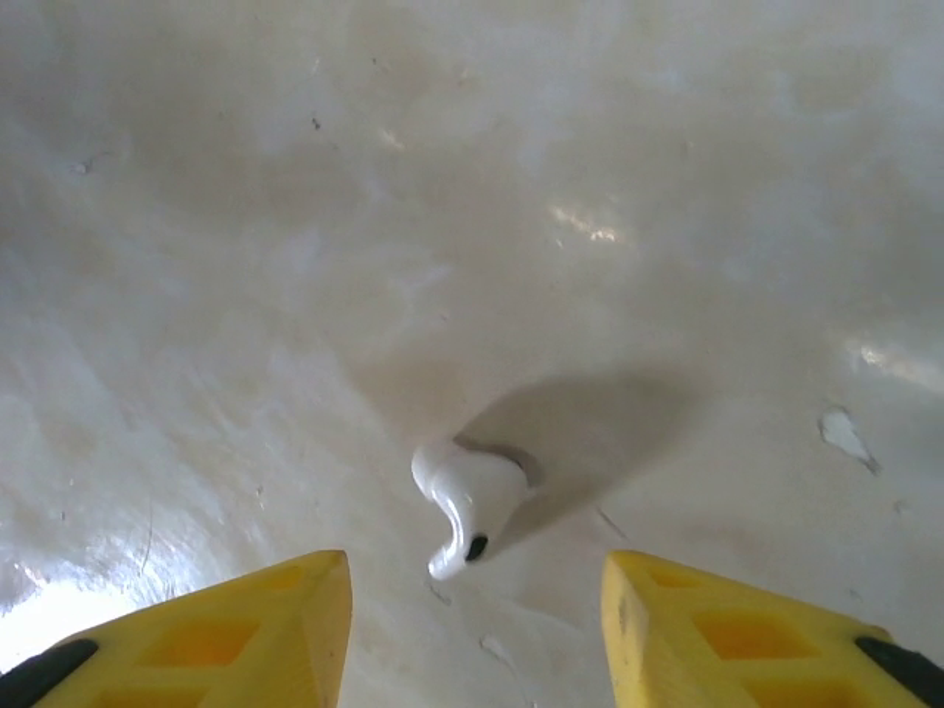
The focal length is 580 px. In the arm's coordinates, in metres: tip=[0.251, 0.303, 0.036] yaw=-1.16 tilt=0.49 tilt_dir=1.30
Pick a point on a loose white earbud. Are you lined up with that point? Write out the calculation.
Loose white earbud: pixel (469, 502)
Where the gripper would land: (507, 539)
Gap right in the image ≈ -0.007 m
Gap up in the image ≈ 0.007 m
Image right, in the arm's axes = (cos(yaw), sin(yaw)) = (cos(-1.16), sin(-1.16)) = (0.399, -0.917)
Image up, in the arm's axes = (-sin(yaw), cos(yaw)) = (0.917, 0.399)
Move = gap right × image right + gap up × image up = -0.007 × (0.399, -0.917) + 0.007 × (0.917, 0.399) = (0.004, 0.009) m
New position = tip + move = (0.251, 0.303) + (0.004, 0.009) = (0.255, 0.312) m
Length of the move = √(0.004² + 0.009²) = 0.010 m
Lined up (within 0.02 m)? 0.010 < 0.02, so yes
